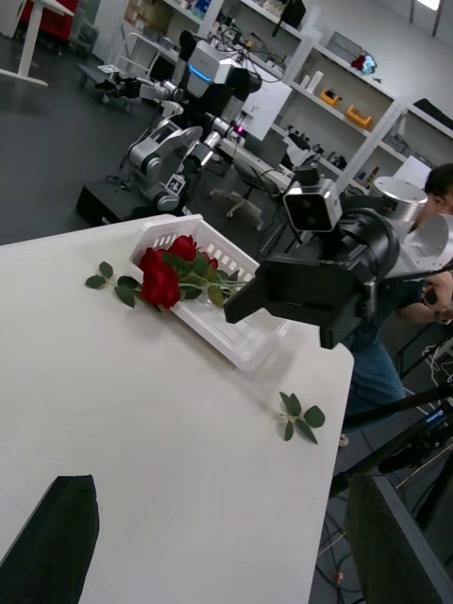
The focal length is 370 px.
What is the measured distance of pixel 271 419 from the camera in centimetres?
69.4

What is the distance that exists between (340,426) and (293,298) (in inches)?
20.93

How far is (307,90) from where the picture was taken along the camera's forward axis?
16.547 feet

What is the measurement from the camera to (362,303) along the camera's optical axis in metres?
0.31

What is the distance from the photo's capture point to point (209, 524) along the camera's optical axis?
0.48 metres

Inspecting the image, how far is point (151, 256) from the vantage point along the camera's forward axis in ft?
2.53

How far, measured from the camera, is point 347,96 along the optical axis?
16.438ft

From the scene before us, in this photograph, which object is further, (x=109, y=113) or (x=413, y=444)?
(x=109, y=113)

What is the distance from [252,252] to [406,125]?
10.510 feet

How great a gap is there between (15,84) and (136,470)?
4.38 meters

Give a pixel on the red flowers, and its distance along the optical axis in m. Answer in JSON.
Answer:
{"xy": [161, 276], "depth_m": 0.696}

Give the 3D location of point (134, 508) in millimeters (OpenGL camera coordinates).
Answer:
(-109, -250, -445)

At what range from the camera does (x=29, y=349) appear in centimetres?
53.7

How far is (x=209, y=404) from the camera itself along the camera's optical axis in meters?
0.64

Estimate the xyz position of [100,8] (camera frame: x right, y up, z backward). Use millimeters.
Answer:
(-1951, 4644, -5764)

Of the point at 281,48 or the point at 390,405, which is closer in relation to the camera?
the point at 390,405

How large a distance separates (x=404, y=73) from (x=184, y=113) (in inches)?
158.43

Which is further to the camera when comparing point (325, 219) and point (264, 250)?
point (264, 250)
